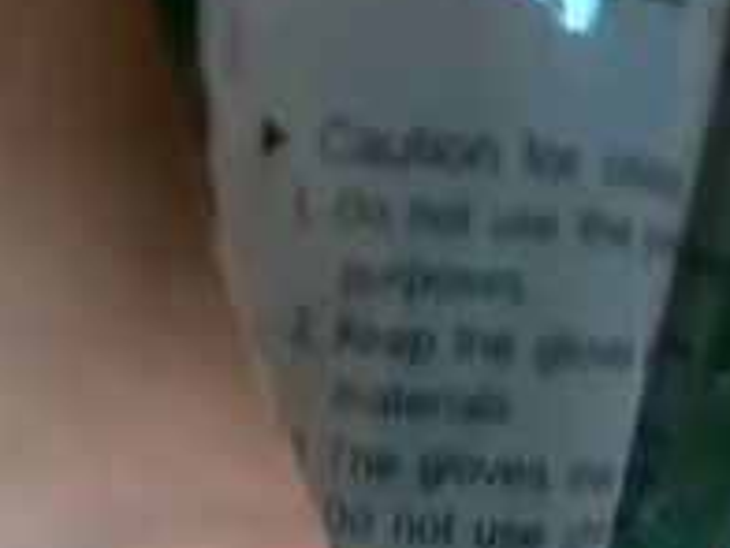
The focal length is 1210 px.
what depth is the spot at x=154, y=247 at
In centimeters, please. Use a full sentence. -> The spot at x=154, y=247 is at a depth of 30.3 centimeters.
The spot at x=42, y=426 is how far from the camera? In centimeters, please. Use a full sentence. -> The camera sees the spot at x=42, y=426 at a depth of 30.2 centimeters.
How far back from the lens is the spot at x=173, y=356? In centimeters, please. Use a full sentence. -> The spot at x=173, y=356 appears at a camera distance of 30.8 centimeters.
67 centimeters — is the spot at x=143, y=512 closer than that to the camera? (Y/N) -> Y.
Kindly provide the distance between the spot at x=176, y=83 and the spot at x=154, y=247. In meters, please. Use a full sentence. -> The 3D distance between the spot at x=176, y=83 and the spot at x=154, y=247 comes to 0.040 meters.
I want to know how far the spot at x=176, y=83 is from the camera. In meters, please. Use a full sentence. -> The estimated depth of the spot at x=176, y=83 from the camera is 0.299 meters.
